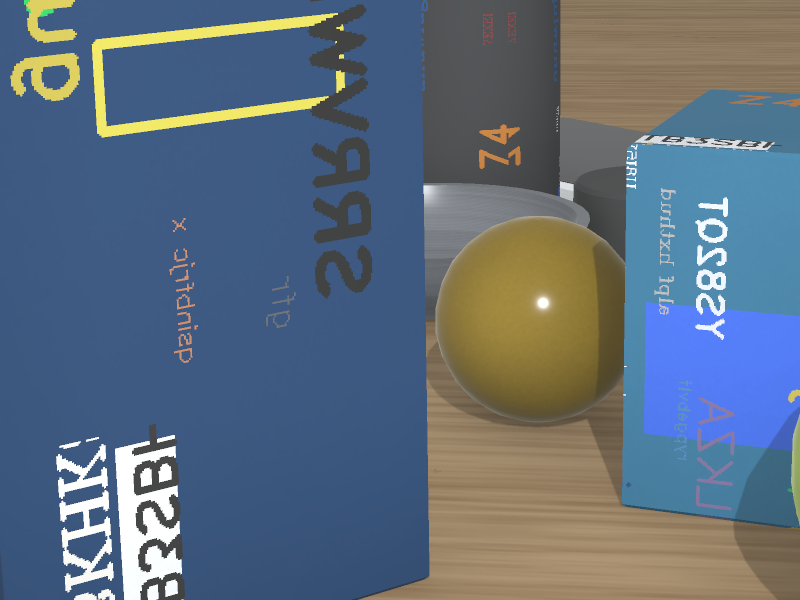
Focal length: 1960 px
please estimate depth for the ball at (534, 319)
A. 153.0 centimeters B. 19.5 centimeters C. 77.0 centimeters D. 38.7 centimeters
D
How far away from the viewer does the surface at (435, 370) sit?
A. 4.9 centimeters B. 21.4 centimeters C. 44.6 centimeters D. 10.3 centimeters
C
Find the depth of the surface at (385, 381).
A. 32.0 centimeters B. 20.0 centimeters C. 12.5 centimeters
A
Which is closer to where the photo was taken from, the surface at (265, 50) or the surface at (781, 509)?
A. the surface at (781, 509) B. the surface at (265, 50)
B
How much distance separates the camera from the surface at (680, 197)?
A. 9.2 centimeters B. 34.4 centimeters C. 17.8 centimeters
B
